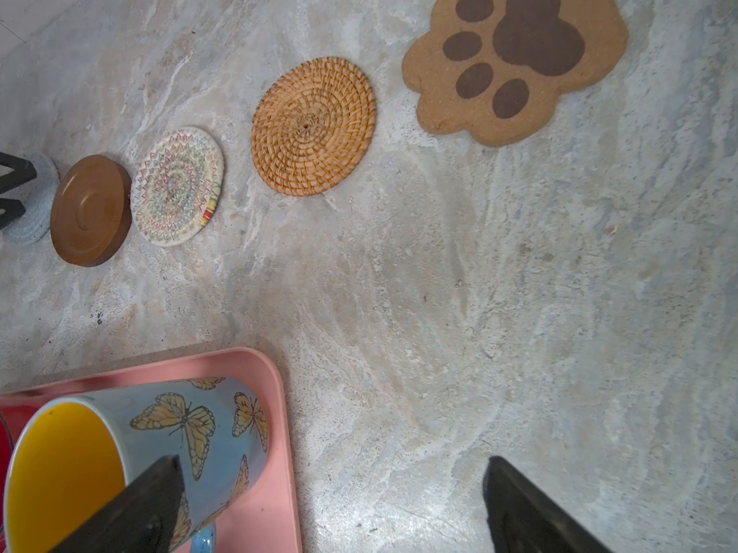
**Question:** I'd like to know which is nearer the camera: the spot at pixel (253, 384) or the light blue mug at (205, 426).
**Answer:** light blue mug at (205, 426)

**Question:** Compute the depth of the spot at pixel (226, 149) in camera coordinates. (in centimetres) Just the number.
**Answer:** 27.3

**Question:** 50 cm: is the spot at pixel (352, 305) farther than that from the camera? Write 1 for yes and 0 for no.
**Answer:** 0

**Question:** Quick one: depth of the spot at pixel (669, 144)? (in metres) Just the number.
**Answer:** 0.205

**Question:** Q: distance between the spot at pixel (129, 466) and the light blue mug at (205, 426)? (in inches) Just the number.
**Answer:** 1.8

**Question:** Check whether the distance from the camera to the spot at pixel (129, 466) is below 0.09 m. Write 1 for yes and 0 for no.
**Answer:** 0

